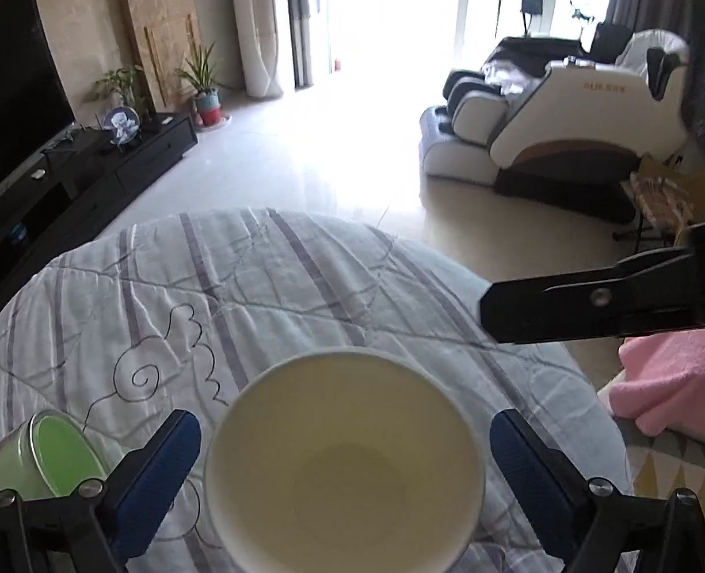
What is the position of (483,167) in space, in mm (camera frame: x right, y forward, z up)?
(565, 1407, 521)

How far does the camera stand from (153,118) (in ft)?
5.115

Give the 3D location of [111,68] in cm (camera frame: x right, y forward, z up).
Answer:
(-127.1, 131.0, 120.8)

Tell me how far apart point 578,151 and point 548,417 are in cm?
143.6

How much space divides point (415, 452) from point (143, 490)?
70 mm

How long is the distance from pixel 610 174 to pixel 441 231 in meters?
0.852

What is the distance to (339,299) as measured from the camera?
21.6 cm

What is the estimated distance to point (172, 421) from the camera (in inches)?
3.60

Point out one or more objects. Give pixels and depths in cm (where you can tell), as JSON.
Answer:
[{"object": "pink towel", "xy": [696, 387]}, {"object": "white paper cup", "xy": [345, 485], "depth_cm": 8.0}, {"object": "green lid", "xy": [46, 462]}, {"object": "striped quilt", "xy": [265, 289], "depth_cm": 22.1}]

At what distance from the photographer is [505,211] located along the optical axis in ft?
4.613

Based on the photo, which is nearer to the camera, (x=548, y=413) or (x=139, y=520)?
(x=139, y=520)

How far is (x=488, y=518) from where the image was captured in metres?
0.135

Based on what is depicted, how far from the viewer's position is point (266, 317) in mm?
208

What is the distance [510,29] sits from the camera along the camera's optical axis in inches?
66.72

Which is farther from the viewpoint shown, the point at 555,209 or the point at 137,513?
the point at 555,209

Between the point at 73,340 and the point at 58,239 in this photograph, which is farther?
the point at 58,239

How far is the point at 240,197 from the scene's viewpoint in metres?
1.436

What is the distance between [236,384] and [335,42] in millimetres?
3013
